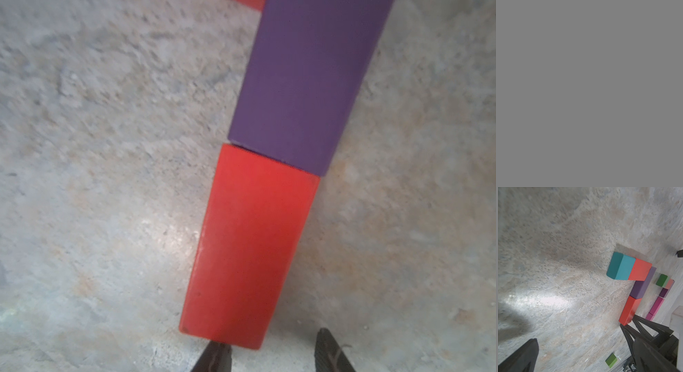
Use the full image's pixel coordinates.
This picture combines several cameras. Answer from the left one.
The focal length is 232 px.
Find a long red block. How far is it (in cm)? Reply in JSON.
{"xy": [251, 245], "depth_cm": 7.2}
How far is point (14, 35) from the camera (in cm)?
7.1
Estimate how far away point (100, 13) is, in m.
0.07
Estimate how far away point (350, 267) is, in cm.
9.2
